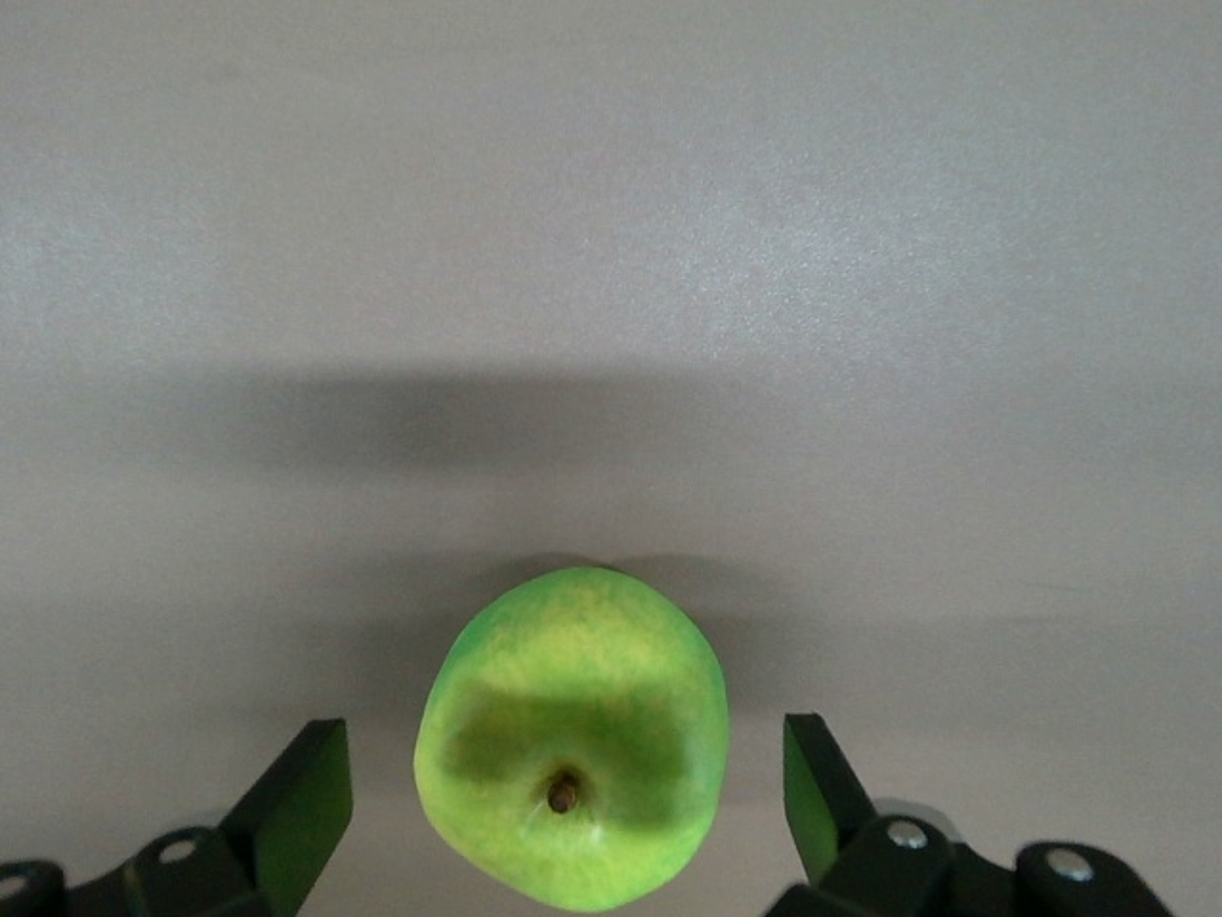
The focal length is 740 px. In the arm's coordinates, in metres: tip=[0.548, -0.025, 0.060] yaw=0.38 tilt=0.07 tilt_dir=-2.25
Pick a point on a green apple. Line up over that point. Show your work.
Green apple: pixel (575, 740)
Going straight down, the gripper lands at: (567, 730)
Error right in the image ≈ 0.001 m
Error up in the image ≈ -0.002 m
Image right, in the arm's axes = (cos(yaw), sin(yaw)) = (cos(0.38), sin(0.38)) = (0.929, 0.371)
Image up, in the arm's axes = (-sin(yaw), cos(yaw)) = (-0.371, 0.929)
Move = error right × image right + error up × image up = 0.001 × (0.929, 0.371) + (-0.002) × (-0.371, 0.929) = (0.002, -0.001) m
New position = tip + move = (0.548, -0.025) + (0.002, -0.001) = (0.550, -0.026) m
Distance to move = √(0.002² + (-0.001)²) = 0.002 m
Lined up before the move (within 0.02 m)? 0.002 < 0.02, so yes
